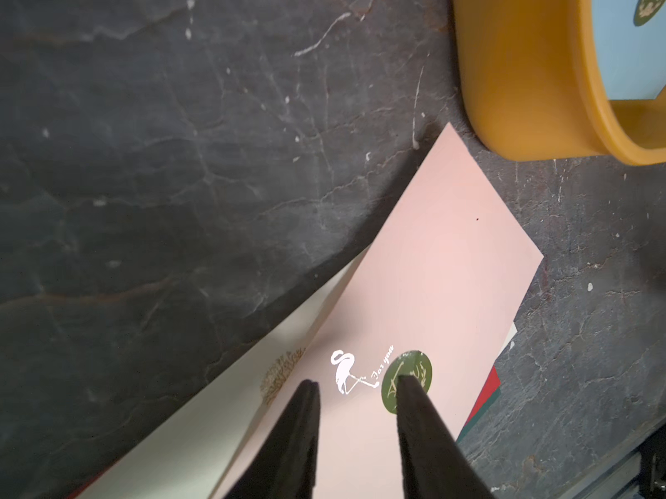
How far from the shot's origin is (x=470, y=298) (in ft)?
0.497

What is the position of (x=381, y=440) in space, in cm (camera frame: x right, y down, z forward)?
(2.3, 8.5, 13.4)

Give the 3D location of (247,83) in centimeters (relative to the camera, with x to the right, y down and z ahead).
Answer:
(-3.2, -5.9, 10.7)

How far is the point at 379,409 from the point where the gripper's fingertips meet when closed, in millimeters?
45

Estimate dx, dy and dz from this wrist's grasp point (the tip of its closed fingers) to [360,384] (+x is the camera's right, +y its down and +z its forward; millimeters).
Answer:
(4, 10, 31)

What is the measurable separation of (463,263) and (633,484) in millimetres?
334

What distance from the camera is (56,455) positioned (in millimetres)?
98

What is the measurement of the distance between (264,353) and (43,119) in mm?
99

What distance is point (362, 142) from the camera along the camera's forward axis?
125 millimetres

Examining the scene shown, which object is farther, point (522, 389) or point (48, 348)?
point (522, 389)

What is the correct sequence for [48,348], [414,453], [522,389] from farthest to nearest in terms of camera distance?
[522,389] → [48,348] → [414,453]

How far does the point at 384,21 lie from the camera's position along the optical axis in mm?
124

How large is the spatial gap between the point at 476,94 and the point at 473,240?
70 mm

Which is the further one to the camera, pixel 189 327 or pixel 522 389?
pixel 522 389

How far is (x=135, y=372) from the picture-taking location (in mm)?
103

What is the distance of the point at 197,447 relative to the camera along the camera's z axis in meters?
0.112

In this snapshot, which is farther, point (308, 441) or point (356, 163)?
point (356, 163)

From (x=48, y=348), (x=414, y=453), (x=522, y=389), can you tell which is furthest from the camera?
(x=522, y=389)

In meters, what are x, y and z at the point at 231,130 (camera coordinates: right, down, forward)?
(-0.037, -0.042, 0.107)

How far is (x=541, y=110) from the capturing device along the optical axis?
0.357 ft

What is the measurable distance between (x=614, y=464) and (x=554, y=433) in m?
0.118

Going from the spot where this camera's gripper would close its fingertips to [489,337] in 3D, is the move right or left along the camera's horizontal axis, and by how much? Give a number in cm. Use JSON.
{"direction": "right", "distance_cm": 8.4}

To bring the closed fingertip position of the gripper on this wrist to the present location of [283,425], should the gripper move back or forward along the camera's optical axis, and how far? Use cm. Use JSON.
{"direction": "back", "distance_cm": 1.9}

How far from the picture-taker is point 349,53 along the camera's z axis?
4.70 inches

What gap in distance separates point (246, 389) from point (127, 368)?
0.040 m

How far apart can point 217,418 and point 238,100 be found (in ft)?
0.372

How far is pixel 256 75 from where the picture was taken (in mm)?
108
